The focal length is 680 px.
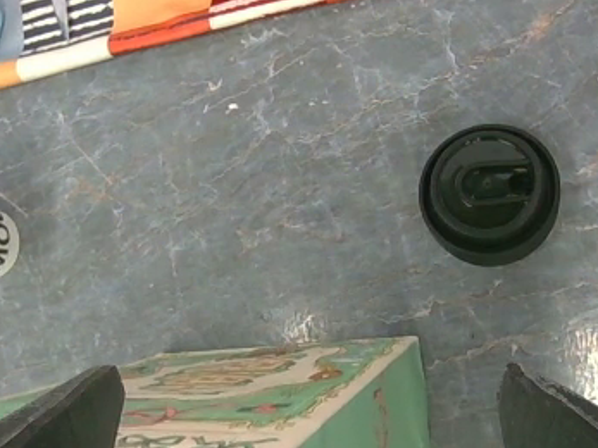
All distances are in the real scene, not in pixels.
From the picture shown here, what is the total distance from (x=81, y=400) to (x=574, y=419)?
8.7cm

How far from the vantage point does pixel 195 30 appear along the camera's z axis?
541 millimetres

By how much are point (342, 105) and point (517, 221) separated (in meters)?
0.17

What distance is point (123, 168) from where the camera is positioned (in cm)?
56.6

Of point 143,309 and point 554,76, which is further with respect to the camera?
point 143,309

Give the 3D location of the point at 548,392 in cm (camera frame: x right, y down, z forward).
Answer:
(4.5, 3.0, 11.8)

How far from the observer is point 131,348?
54.6 centimetres

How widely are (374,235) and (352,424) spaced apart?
0.748 feet

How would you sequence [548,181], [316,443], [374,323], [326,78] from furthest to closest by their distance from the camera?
[326,78], [374,323], [548,181], [316,443]

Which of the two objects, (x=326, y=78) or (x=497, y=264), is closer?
(x=497, y=264)

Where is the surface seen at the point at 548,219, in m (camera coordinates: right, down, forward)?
(0.156, -0.002, 0.418)

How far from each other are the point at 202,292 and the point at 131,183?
11.0 cm

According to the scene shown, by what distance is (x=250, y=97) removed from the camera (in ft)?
1.75

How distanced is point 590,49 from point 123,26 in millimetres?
362

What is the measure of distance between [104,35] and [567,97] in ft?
1.22

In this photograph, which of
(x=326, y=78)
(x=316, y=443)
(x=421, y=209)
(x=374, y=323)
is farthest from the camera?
(x=326, y=78)

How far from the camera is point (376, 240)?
19.22 inches

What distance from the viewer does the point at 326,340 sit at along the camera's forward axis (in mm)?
493

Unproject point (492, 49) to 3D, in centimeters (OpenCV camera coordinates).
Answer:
(13.5, -12.1, 47.6)

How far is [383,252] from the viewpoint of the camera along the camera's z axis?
0.49 meters

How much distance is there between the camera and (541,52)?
0.46 metres

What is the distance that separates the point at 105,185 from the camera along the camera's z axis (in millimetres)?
570
